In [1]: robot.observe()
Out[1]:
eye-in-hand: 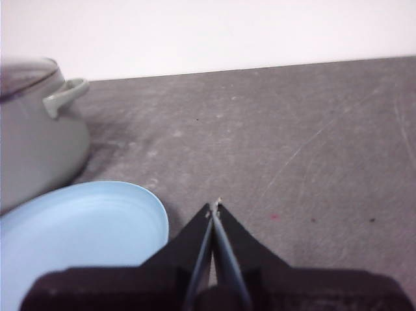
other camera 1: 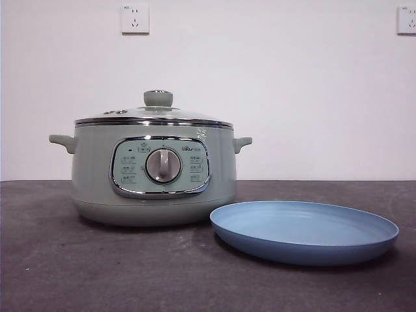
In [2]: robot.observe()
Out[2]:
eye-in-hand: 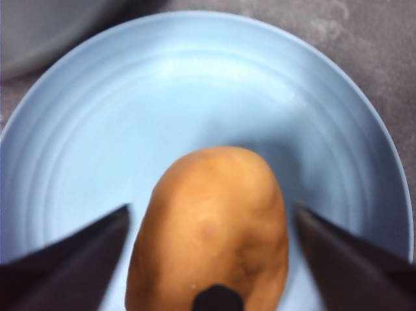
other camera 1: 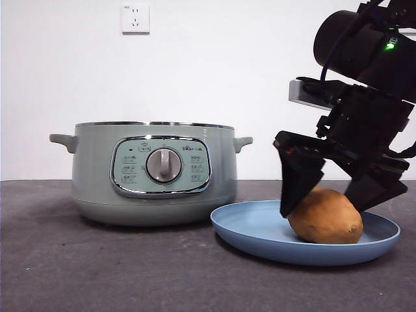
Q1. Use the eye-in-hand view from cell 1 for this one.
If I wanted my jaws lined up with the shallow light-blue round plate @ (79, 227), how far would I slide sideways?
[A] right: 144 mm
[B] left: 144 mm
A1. B

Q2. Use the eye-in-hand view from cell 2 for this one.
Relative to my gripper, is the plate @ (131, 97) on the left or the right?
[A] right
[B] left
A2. B

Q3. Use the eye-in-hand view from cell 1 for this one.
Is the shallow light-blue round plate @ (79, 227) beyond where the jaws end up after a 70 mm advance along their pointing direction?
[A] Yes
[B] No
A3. A

